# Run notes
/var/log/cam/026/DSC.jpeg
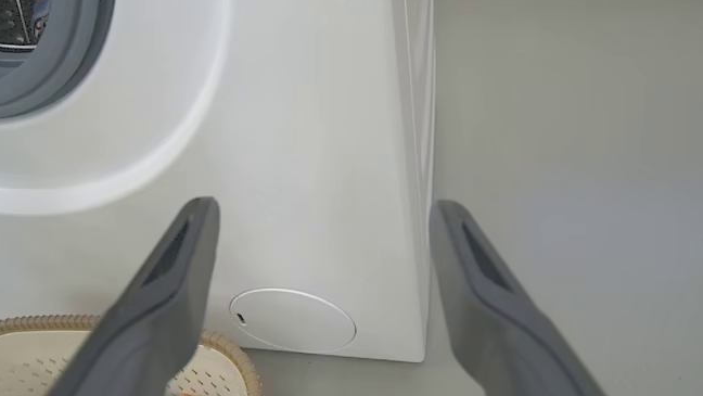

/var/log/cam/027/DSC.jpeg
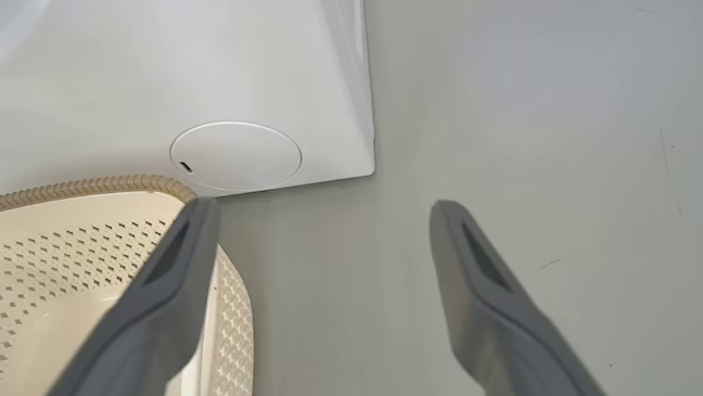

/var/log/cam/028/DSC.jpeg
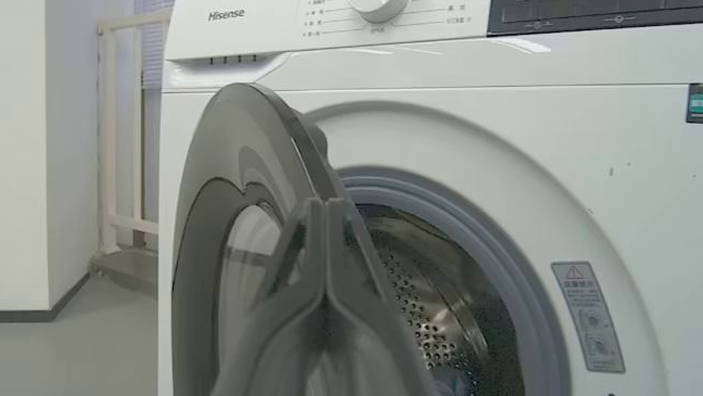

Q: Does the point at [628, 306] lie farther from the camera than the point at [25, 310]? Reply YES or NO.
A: NO
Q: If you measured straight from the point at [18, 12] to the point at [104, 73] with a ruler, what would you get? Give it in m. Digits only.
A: 0.430
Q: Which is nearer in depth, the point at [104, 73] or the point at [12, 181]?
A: point at [12, 181]
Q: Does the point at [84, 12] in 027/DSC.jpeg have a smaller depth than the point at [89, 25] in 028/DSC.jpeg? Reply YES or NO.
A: YES
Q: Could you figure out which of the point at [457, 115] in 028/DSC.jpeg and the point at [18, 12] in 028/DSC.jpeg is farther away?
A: point at [18, 12] in 028/DSC.jpeg
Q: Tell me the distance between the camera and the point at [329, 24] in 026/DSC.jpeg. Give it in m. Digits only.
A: 0.234
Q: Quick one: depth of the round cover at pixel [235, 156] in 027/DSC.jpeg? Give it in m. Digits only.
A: 0.414
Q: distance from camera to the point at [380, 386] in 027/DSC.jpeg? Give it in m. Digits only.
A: 0.388
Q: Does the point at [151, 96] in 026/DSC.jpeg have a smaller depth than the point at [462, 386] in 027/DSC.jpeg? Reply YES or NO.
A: YES
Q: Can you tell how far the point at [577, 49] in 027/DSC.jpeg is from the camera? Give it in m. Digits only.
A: 0.487
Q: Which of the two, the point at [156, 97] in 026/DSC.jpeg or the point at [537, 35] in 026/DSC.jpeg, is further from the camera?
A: point at [537, 35] in 026/DSC.jpeg
